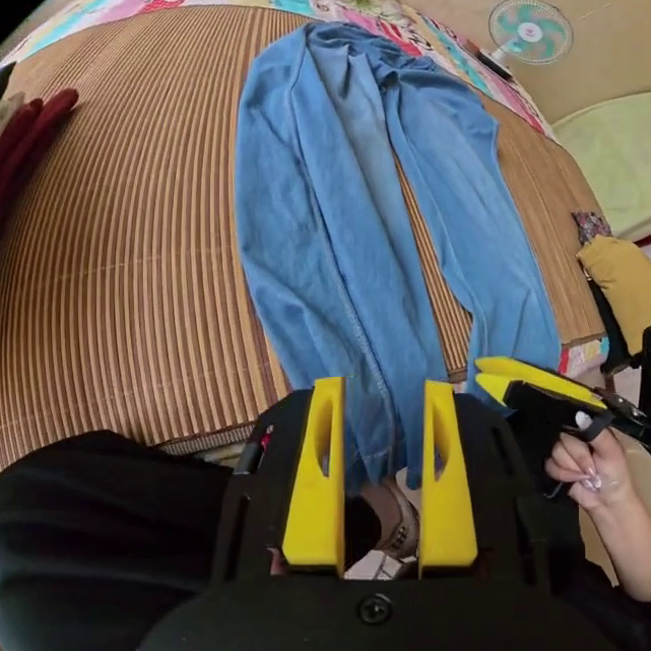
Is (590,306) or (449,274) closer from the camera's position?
(449,274)

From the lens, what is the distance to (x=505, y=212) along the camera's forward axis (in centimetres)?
43.0

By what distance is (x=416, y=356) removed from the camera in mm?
272

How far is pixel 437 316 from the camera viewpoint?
0.321 meters

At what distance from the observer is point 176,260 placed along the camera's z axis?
23.8 cm

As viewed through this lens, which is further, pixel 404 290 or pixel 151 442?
pixel 404 290

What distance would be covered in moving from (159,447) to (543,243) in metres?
0.741

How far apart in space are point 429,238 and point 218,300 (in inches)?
10.66

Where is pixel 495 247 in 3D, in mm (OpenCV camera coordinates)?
(253, -133, 391)

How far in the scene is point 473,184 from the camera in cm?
43.1

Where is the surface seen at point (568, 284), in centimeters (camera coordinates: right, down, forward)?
(54.5, -12.6, 51.0)

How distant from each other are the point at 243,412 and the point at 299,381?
0.051m

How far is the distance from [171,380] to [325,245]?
0.184m

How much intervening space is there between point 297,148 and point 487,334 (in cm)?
32.4

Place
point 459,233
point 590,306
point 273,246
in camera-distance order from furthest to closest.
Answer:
1. point 590,306
2. point 459,233
3. point 273,246

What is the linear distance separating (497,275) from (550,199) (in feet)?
1.762

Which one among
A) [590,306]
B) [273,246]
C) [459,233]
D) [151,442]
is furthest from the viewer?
[590,306]

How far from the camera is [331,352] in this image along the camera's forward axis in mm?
243

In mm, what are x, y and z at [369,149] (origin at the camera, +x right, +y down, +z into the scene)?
(47, -244, 362)

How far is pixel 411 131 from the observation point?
426 millimetres

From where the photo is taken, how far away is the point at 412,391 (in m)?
0.259

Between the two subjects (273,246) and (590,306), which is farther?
(590,306)

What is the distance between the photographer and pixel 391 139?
15.83 inches
